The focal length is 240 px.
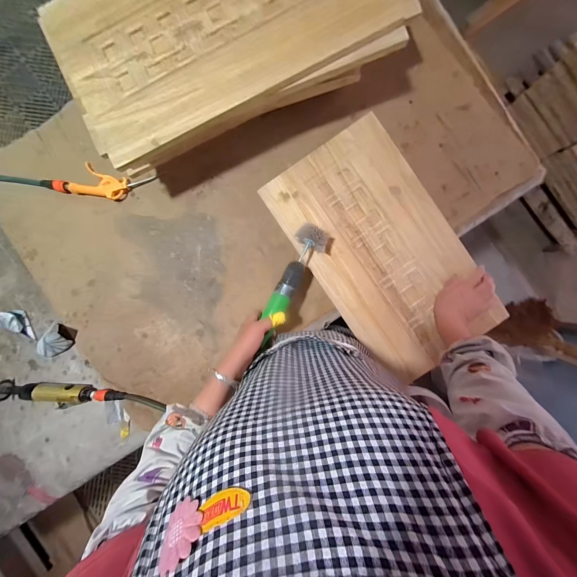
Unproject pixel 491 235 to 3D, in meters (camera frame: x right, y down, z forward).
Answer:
(1.192, -0.311, 1.433)

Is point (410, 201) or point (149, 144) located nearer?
point (149, 144)

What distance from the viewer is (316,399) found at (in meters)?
0.248

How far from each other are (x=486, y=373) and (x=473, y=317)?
0.209 metres

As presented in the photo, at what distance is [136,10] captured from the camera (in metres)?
0.436

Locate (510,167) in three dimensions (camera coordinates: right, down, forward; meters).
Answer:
(0.513, -0.279, 0.561)

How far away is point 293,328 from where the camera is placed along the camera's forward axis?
22.65 inches

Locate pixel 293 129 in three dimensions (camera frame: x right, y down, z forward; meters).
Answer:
(0.013, -0.394, 0.602)

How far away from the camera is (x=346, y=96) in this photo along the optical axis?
0.581 metres

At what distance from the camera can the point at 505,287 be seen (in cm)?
144.6

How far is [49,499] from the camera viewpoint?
0.586m

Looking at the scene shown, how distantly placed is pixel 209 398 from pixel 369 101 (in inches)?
28.52

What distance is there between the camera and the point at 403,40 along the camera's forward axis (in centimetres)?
43.8

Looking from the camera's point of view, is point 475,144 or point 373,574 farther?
point 475,144

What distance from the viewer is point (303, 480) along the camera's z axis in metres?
0.186

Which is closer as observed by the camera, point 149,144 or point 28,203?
point 149,144

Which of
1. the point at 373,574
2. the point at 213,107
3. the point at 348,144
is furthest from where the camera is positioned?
the point at 348,144

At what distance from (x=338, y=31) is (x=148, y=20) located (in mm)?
338

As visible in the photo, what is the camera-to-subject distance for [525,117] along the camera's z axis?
3.873 feet

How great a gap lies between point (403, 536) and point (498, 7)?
6.857ft

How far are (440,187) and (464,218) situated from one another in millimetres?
93

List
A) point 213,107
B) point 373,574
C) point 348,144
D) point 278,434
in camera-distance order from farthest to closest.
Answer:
1. point 348,144
2. point 213,107
3. point 278,434
4. point 373,574

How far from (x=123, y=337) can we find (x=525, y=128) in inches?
74.74
